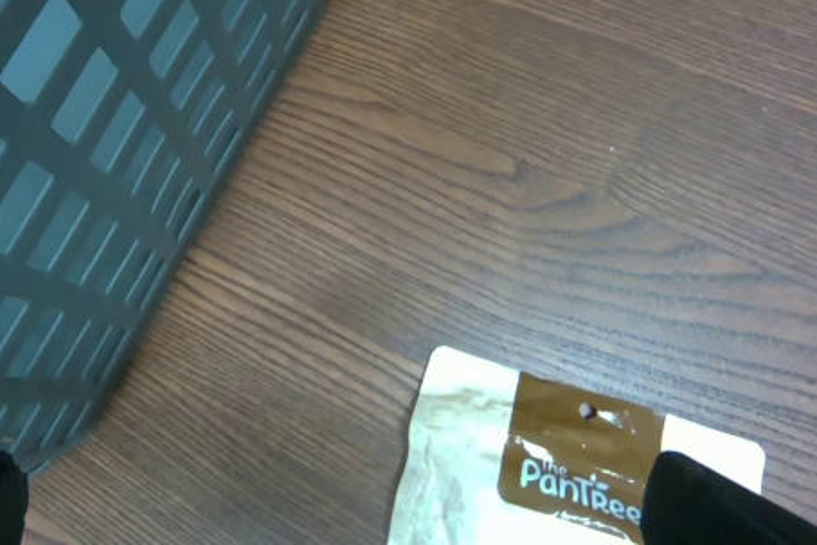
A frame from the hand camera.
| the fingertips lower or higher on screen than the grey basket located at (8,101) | Lower |
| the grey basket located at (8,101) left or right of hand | Left |
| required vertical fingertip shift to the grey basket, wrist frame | Up 50 mm |
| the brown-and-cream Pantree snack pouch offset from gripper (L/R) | Right 96 mm |
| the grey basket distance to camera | 139 mm |
